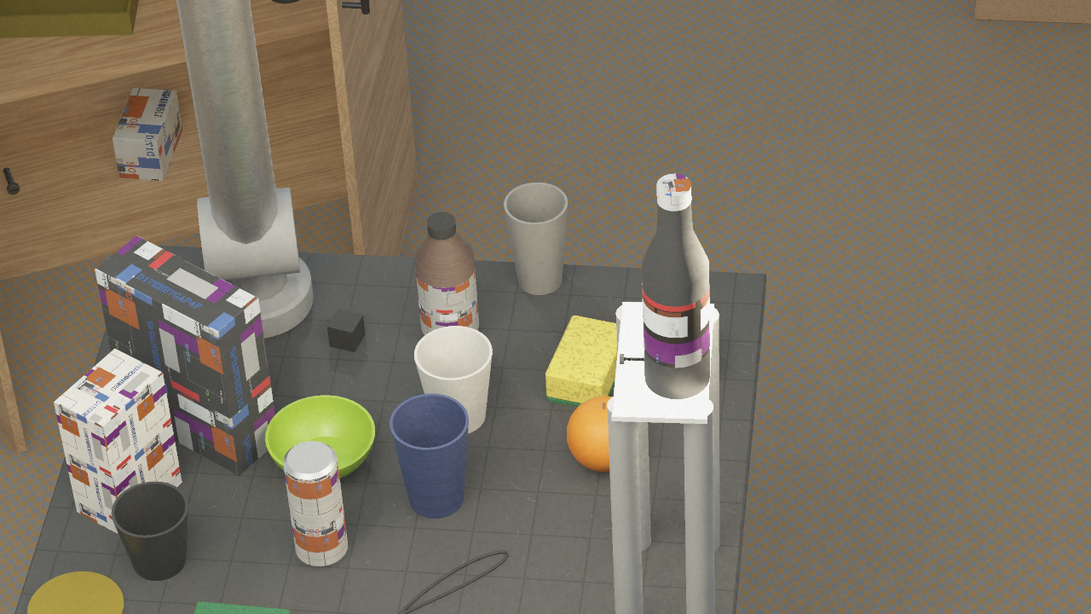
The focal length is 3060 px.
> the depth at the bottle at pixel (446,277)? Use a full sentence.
The distance between the lens and the bottle at pixel (446,277) is 322 cm.
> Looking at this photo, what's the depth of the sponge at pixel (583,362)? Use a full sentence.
The camera sees the sponge at pixel (583,362) at a depth of 322 cm.
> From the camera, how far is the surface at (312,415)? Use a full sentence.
The distance between the lens and the surface at (312,415) is 321 cm.
